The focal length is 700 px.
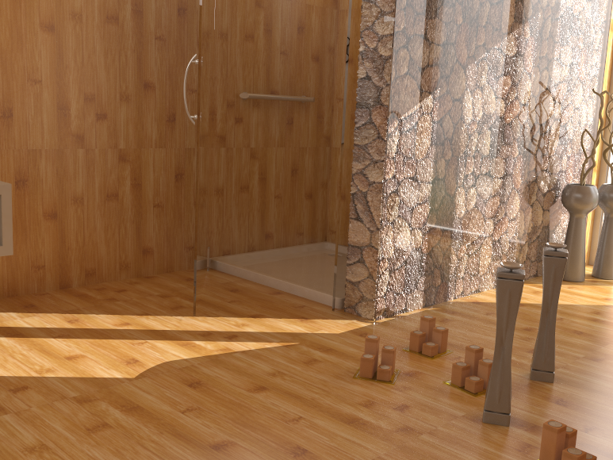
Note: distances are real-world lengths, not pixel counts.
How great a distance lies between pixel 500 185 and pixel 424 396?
161 cm

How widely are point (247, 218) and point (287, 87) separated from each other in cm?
80

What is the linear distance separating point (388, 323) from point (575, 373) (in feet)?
2.58

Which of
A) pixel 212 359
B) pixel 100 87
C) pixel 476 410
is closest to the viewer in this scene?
pixel 476 410

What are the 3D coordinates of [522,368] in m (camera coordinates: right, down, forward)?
(0.78, 0.50, 2.56)

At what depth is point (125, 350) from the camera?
2.54 m

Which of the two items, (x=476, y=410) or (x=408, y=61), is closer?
(x=476, y=410)

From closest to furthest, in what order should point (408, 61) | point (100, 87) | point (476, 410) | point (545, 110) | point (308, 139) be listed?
point (476, 410), point (408, 61), point (100, 87), point (545, 110), point (308, 139)

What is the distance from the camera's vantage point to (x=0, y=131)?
2.99 metres

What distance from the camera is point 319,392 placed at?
2.25 m

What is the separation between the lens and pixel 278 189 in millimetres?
4185

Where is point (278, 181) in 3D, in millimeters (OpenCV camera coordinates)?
(-165, -290, 4175)

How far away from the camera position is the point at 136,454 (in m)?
1.80

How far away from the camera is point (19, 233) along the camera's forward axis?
312 cm

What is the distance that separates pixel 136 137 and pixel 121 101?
187mm

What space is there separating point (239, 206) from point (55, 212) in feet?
3.59

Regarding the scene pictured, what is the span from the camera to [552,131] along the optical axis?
12.6 ft

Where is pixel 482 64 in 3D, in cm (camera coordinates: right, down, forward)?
(81, -77, 326)

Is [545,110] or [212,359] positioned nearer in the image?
[212,359]

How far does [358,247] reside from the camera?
3020 millimetres

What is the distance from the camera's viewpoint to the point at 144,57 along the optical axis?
11.2ft

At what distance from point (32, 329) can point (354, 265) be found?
4.37 feet

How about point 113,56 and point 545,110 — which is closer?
point 113,56
